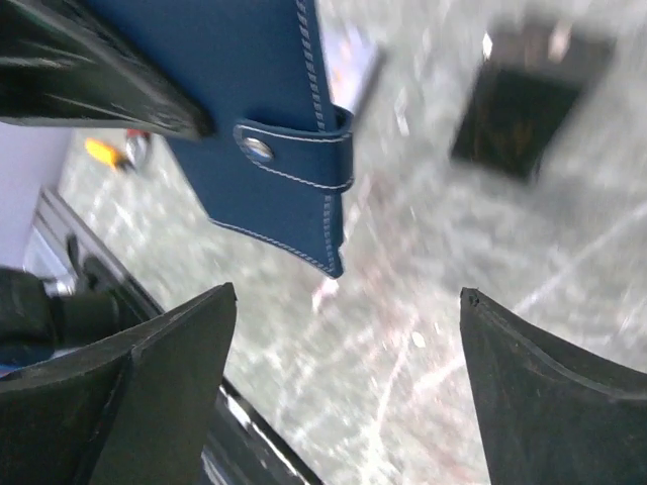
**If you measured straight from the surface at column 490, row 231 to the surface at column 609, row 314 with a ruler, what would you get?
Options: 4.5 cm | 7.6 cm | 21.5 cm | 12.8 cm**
7.6 cm

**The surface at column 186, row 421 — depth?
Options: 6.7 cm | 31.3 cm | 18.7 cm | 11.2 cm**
11.2 cm

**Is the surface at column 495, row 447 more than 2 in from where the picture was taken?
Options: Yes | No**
Yes

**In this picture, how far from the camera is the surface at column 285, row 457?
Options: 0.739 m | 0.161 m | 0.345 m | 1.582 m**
0.345 m

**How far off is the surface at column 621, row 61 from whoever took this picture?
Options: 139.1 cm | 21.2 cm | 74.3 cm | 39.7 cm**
21.2 cm

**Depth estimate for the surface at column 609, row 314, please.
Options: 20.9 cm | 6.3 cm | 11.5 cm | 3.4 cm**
20.9 cm

